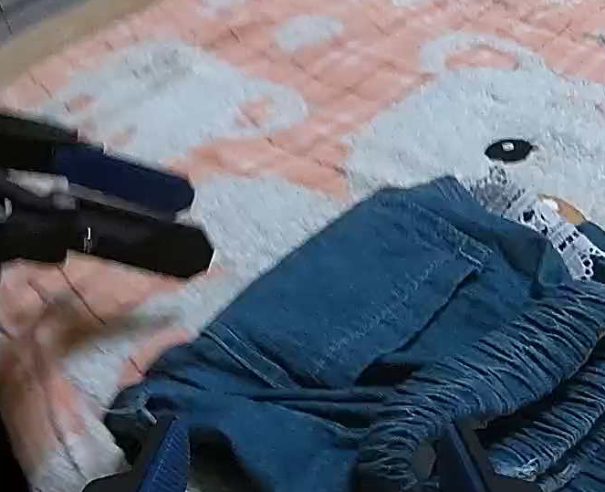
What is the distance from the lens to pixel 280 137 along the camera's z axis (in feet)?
1.209

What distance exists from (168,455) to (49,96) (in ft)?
1.481

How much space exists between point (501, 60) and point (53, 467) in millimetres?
412

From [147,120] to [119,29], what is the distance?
221 millimetres

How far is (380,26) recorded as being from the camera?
0.465 m

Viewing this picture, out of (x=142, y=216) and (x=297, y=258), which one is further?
(x=297, y=258)

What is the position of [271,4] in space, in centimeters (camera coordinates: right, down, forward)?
(-3.2, -24.8, 53.6)

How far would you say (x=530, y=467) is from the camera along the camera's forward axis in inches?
5.46

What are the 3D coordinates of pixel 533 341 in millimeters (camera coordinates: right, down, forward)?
(69, 28, 156)

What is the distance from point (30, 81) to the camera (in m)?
0.501

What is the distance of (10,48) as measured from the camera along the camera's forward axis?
0.652 metres

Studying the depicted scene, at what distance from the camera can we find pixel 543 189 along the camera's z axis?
0.987ft

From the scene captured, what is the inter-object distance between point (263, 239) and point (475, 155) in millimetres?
142

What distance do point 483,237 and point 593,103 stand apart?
0.739 ft

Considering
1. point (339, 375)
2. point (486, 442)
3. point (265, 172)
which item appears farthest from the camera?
point (265, 172)

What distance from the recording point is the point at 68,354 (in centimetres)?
26.8

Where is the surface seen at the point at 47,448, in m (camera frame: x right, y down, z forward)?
(-0.125, 0.096, 0.239)

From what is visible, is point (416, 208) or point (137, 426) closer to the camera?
point (137, 426)

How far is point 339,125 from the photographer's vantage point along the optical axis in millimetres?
370

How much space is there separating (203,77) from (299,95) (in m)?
0.091

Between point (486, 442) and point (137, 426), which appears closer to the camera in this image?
point (486, 442)

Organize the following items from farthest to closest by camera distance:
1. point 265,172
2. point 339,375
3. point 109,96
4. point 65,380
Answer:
1. point 109,96
2. point 265,172
3. point 65,380
4. point 339,375

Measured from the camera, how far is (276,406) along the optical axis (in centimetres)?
17.0
